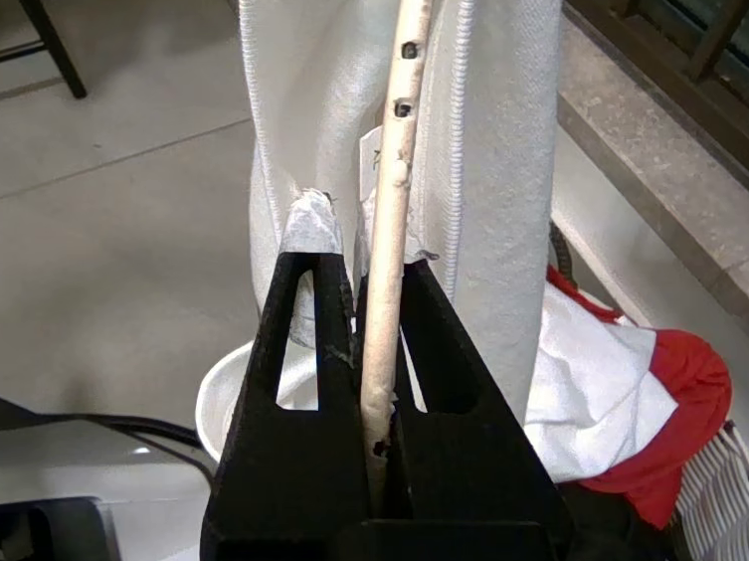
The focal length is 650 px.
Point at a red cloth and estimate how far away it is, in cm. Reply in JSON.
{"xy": [645, 477], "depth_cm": 48.5}
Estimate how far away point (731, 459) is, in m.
0.482
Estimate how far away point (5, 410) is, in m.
0.676
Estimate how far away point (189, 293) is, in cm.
102.3
